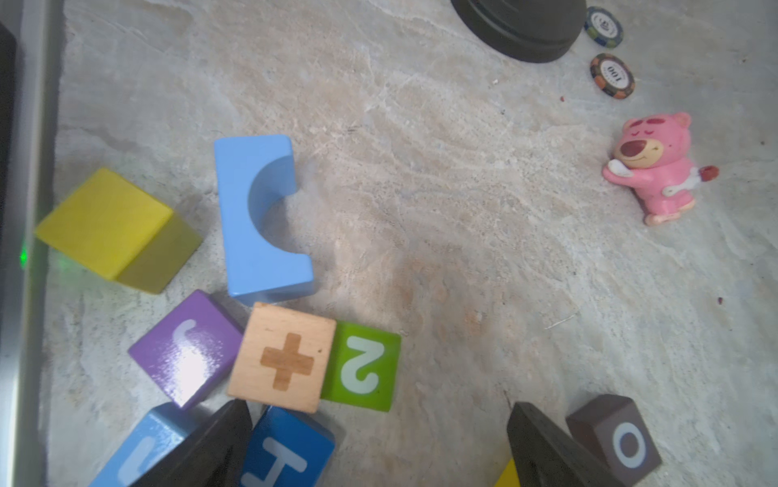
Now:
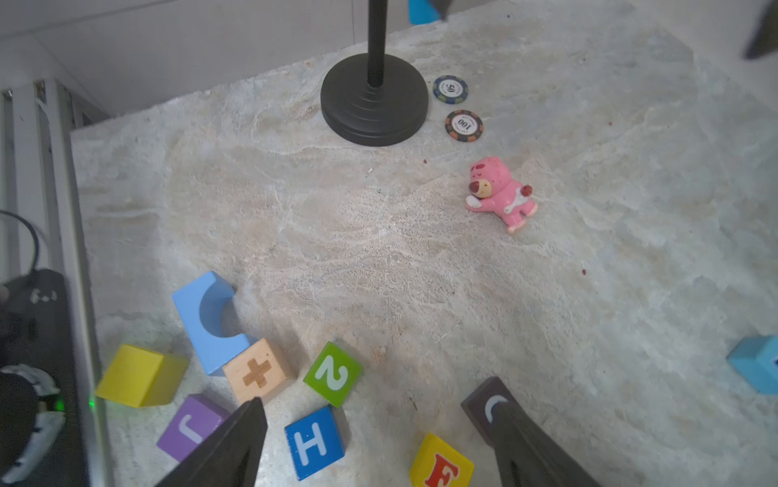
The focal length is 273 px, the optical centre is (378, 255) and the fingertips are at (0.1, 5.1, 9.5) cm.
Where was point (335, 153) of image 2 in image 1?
[455, 42]
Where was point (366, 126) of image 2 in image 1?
[506, 17]
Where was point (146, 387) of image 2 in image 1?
[131, 253]
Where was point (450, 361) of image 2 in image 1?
[560, 358]
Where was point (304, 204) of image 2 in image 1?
[404, 89]
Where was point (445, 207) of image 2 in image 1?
[578, 164]
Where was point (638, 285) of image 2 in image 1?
[773, 336]
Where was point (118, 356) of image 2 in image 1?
[91, 184]
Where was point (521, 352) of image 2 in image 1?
[642, 374]
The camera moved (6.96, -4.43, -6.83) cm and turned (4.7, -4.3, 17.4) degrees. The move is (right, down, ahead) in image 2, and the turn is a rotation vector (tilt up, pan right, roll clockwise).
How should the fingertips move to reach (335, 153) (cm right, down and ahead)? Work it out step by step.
Match in image 1: (455, 42)
Lens distortion: small
Corrected for the turn = (455, 42) rotated by (-4.7, 4.3, -17.4) degrees = (410, 58)
Shift in y = 58 - 153 = -95 px
Pixels from centre = 58 - 255 = -197 px
Depth = (focal length × move down - pixels from centre × move ahead) / shift = (273 × (-4.43) - (-197) × (-6.83)) / (-95) = (-1209.39 - 1345.51) / (-95) = -2554.9 / (-95) = 26.9 cm
Right of the camera ≈ -4.2 cm
Down from the camera ≈ -9.4 cm
From the fingertips = (right, down, depth) - fingertips = (-4.2, -9.4, 26.9) - (0.1, 5.1, 9.5) = (-4.3, -14.5, 17.4) cm
Would the fingertips close on that exact spot? no
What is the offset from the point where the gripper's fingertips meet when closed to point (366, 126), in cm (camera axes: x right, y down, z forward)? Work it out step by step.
Match in image 1: (506, 17)
Lens distortion: small
Corrected for the turn = (506, 17) rotated by (-4.7, 4.3, -17.4) degrees = (450, 20)
Shift in y = 20 - 126 = -106 px
Pixels from centre = 20 - 255 = -235 px
Depth = (focal length × move down - pixels from centre × move ahead) / shift = (273 × (-4.43) - (-235) × (-6.83)) / (-106) = (-1209.39 - 1605.05) / (-106) = -2814.44 / (-106) = 26.6 cm
Right of the camera ≈ -1.2 cm
Down from the camera ≈ -11.7 cm
From the fingertips = (right, down, depth) - fingertips = (-1.2, -11.7, 26.6) - (0.1, 5.1, 9.5) = (-1.3, -16.8, 17.1) cm
Would the fingertips close on that exact spot? no
